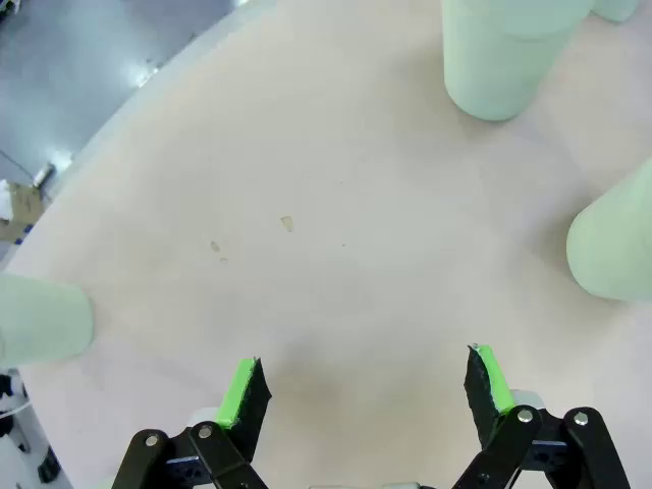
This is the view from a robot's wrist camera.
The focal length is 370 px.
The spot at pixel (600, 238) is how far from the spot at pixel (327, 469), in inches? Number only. 9.0
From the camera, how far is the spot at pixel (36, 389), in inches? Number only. 12.0
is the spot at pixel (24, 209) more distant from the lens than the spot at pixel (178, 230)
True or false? True
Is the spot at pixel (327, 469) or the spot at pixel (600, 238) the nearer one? spot at pixel (600, 238)
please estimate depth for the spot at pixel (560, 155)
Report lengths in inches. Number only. 8.9
